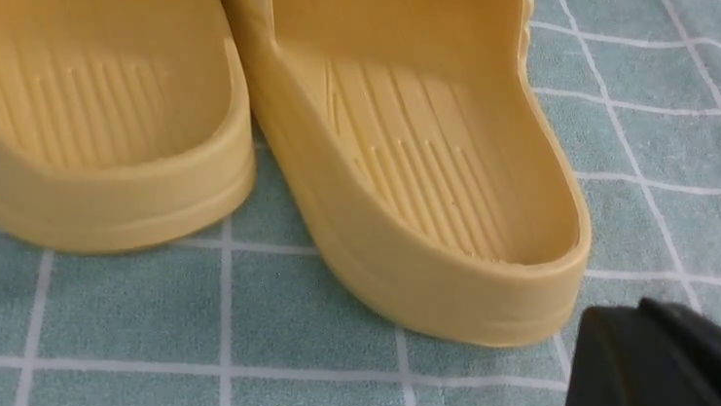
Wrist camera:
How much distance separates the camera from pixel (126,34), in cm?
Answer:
25.7 cm
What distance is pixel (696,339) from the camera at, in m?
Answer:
0.109 m
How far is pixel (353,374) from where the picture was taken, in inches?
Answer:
8.8 in
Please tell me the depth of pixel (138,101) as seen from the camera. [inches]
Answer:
9.5 in
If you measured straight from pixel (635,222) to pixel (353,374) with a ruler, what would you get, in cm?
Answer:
11.7 cm
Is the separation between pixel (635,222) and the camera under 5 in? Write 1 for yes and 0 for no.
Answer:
0
